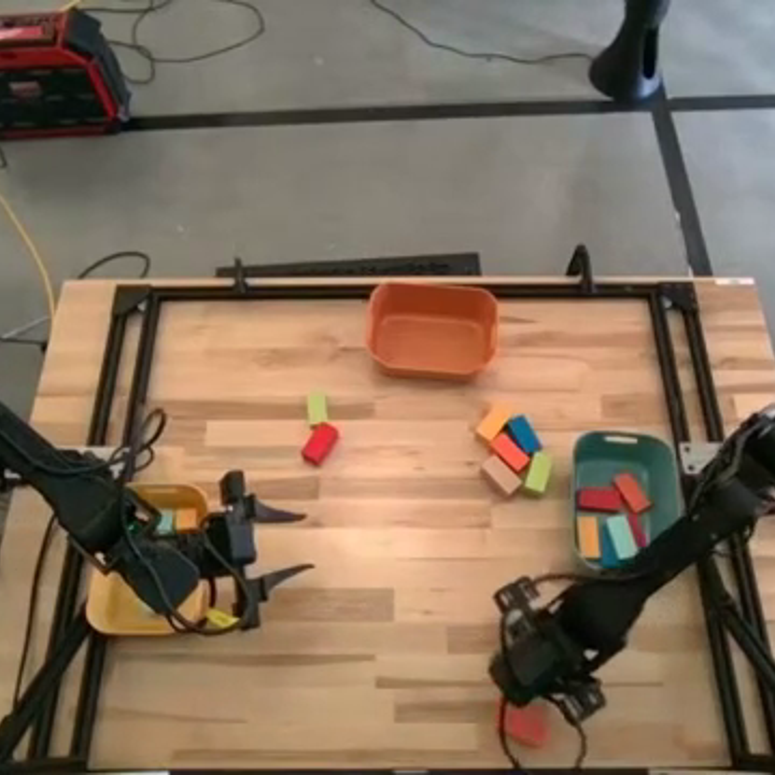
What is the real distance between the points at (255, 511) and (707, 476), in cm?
58.6
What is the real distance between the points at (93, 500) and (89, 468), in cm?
18.8
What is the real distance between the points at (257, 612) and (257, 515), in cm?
10.8
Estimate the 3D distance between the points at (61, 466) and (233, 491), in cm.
18.5
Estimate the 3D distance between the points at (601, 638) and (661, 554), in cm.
10.8
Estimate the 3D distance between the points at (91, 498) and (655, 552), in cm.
58.1
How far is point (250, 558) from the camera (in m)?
0.735
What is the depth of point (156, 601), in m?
0.672
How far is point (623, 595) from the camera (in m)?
0.694
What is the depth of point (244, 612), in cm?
76.1
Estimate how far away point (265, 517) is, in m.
0.814
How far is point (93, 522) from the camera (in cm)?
71.9
